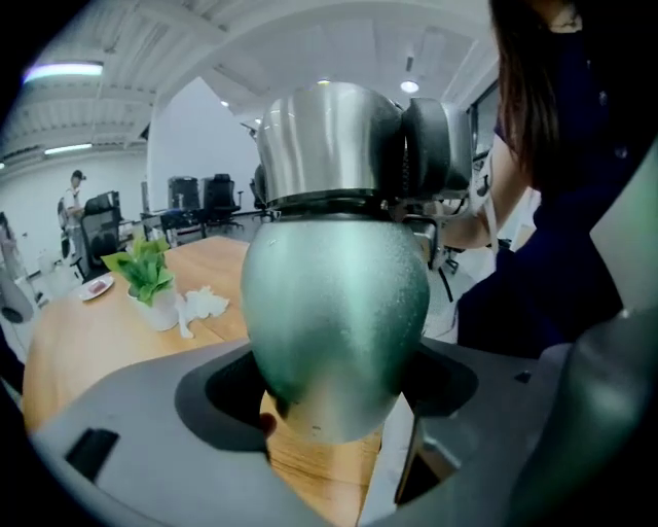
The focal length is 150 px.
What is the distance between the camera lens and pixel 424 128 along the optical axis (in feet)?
0.125

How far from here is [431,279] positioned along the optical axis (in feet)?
5.071

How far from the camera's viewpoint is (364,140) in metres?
0.043

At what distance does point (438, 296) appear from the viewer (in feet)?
4.296

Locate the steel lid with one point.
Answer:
(327, 143)
